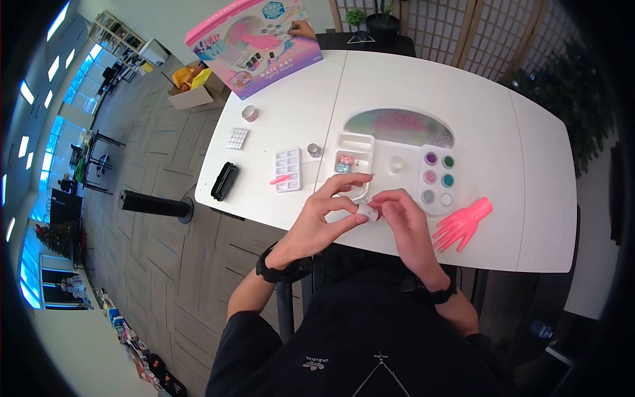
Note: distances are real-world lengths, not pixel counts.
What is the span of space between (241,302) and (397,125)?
0.510 meters

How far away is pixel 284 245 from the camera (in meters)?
0.307

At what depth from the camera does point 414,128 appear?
415 mm

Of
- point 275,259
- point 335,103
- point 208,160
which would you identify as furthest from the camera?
point 208,160

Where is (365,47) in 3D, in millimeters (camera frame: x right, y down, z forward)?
(296, -841, 916)

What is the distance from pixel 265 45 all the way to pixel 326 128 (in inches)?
12.13

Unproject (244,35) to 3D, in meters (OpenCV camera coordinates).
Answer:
(-0.185, -0.421, 0.395)

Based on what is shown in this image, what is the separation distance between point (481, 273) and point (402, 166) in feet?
1.217

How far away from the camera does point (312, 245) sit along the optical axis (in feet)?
0.945

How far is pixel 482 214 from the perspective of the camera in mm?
346

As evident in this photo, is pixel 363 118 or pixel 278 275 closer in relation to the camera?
pixel 278 275

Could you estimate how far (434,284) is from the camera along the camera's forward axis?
25.1 centimetres

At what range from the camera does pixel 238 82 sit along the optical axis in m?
0.541

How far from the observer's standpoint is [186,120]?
1858 millimetres

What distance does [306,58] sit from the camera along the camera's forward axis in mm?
549

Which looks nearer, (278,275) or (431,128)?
(278,275)

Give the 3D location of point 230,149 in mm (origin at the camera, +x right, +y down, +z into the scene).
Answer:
(-261, -139, 585)

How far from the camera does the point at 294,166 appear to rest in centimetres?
50.9

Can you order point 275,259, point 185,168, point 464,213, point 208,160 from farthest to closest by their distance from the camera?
point 185,168 > point 208,160 > point 464,213 > point 275,259

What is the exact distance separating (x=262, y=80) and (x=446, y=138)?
1.828 feet

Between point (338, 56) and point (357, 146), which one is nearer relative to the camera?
point (357, 146)

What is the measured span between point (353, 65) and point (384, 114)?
0.248m

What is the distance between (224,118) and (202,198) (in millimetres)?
281
